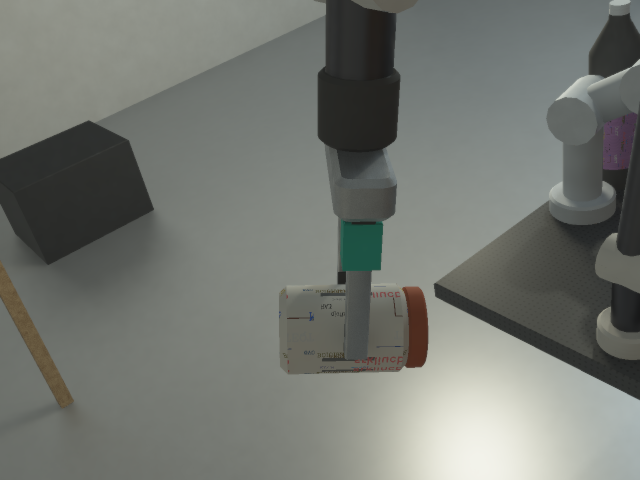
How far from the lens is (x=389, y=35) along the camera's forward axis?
45.1cm

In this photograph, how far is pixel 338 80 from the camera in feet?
1.50

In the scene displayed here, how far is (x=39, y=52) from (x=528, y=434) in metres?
3.19

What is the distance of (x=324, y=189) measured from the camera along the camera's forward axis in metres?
2.92

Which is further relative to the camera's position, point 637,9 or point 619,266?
point 637,9

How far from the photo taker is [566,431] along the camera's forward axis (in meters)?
1.71

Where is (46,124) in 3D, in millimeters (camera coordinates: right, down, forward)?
(-1485, -627, 3901)

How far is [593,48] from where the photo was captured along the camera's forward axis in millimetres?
1152

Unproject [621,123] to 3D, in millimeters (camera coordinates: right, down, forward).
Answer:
(492, -190, 1173)

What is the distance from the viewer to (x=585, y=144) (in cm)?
111.3

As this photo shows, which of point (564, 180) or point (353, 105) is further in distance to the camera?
point (564, 180)

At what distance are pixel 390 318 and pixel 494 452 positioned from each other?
1285 mm

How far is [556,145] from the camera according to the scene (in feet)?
9.40

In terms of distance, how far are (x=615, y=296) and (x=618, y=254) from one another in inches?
2.49

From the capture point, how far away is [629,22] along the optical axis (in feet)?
3.65

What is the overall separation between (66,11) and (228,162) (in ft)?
4.41

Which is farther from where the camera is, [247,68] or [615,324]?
[247,68]
